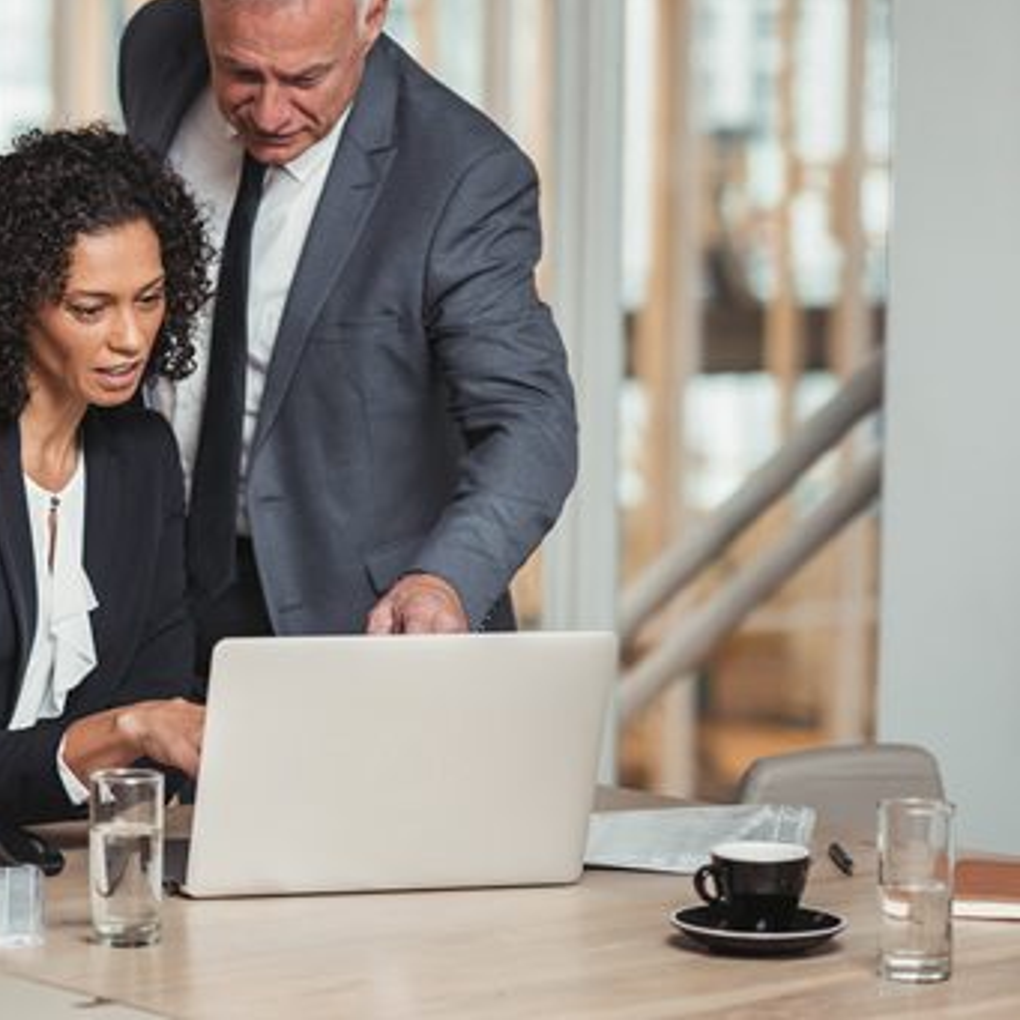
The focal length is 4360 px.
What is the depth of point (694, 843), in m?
4.109
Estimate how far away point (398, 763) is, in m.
3.696
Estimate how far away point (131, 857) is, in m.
3.450
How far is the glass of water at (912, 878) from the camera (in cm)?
338.0
